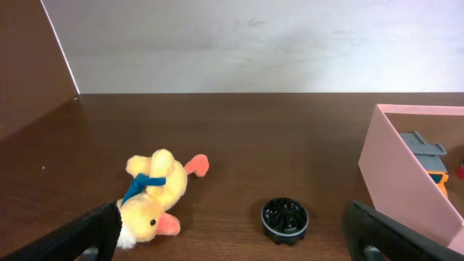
(1) From where this photo was taken, how far away is the plush duck at (156, 196) in inches? Tell me briefly.
Solution: The depth of the plush duck at (156, 196) is 10.6 in.
(2) From where this photo was taken, how far away is the black disc at (284, 219) in inches? Tell me briefly.
Solution: The depth of the black disc at (284, 219) is 10.3 in.
(3) How much is the width of the black disc at (284, 219) in inches? Tell me briefly.
Solution: A grasp on the black disc at (284, 219) requires a jaw opening of about 2.0 in.
